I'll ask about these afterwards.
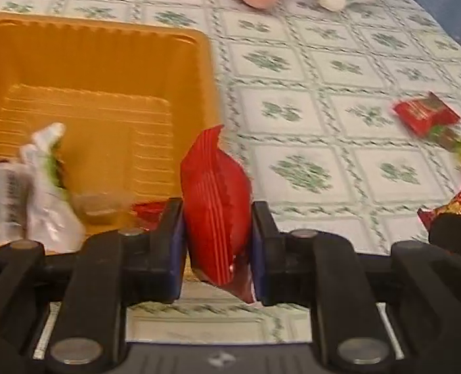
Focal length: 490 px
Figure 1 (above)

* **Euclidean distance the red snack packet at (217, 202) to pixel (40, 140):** 0.27 metres
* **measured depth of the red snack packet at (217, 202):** 0.13 metres
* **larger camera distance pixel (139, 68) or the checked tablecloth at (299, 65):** the checked tablecloth at (299, 65)
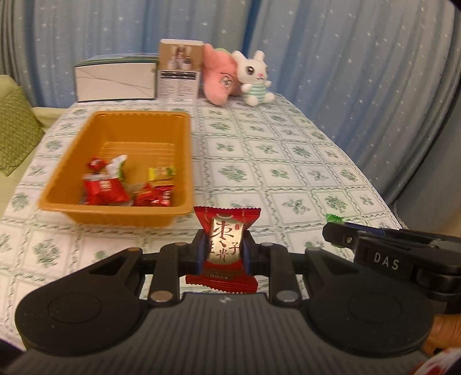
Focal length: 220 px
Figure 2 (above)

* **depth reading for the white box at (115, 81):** 0.55 metres
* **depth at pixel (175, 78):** 0.61 metres
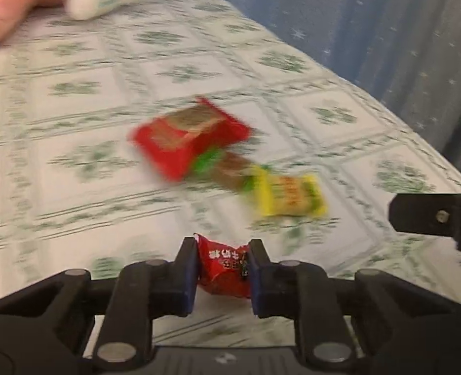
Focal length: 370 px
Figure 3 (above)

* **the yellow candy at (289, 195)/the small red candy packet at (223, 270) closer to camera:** the small red candy packet
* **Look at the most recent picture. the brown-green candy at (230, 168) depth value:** 0.23 metres
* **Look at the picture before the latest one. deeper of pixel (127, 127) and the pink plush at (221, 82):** the pink plush at (221, 82)
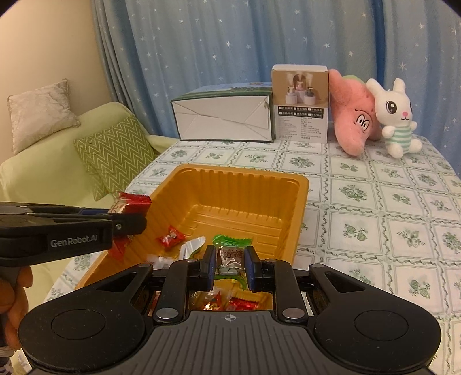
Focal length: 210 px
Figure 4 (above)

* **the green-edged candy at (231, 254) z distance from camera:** 0.14 metres
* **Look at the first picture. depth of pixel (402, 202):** 0.42 metres
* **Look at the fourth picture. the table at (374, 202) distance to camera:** 0.31 metres
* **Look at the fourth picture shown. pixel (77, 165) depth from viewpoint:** 1.01 metres
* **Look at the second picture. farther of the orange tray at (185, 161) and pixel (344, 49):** pixel (344, 49)
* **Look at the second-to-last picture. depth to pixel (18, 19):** 0.35 metres
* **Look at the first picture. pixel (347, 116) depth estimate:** 0.51 metres
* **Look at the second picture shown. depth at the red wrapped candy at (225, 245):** 0.14 metres
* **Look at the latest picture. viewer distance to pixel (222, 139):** 0.56 metres
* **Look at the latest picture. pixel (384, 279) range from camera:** 0.21 metres
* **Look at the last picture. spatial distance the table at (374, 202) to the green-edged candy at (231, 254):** 0.30 metres
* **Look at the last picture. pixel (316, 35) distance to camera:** 0.54 metres
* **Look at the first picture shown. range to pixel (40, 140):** 0.36 metres
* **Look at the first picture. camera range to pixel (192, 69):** 0.43 metres
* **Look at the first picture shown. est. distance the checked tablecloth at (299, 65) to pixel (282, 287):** 0.49 metres
